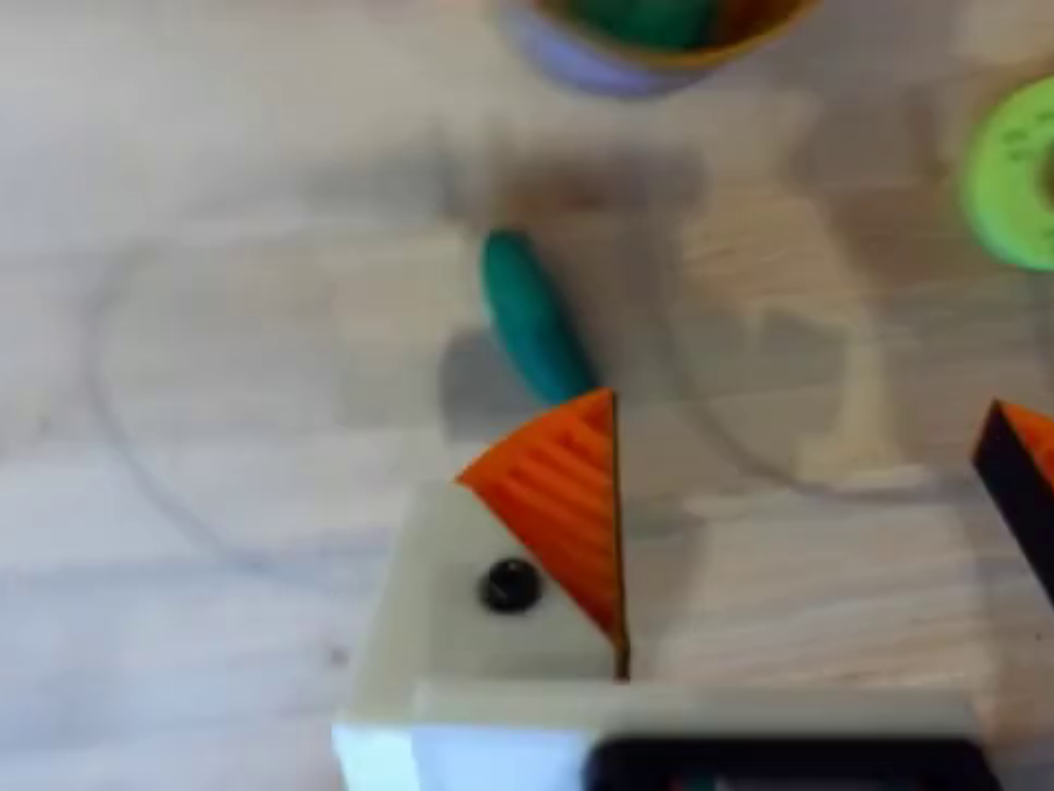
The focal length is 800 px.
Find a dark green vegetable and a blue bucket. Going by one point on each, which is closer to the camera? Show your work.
Dark green vegetable: pixel (536, 319), depth ≈ 33.2 cm
Blue bucket: pixel (651, 60), depth ≈ 26.0 cm
Depths: 26.0 < 33.2
Answer: blue bucket
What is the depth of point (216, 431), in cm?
35.0
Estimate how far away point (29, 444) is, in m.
0.339
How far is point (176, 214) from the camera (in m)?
0.334
